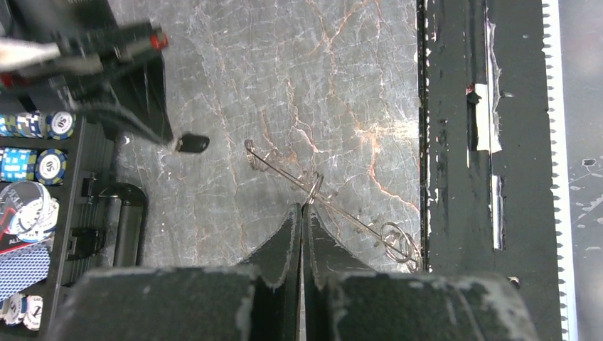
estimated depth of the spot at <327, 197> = 33.1 cm
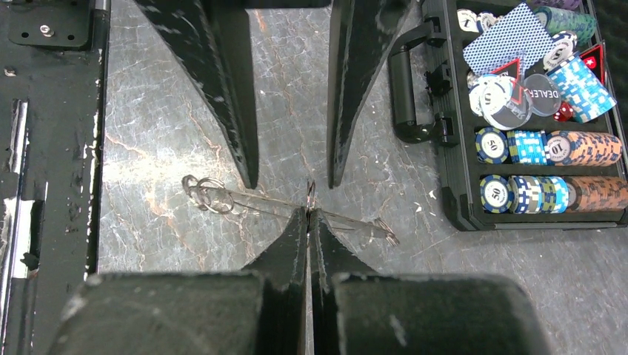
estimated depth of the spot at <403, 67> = 37.3 cm
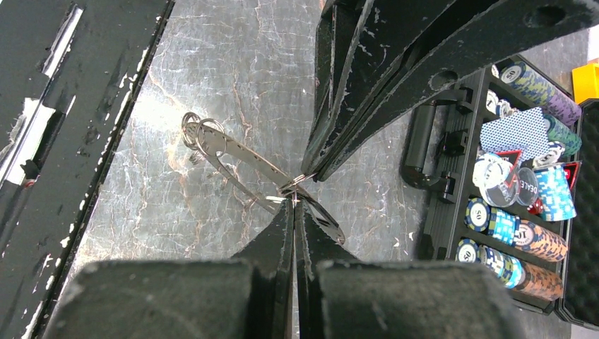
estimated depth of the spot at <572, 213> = 39.2 cm
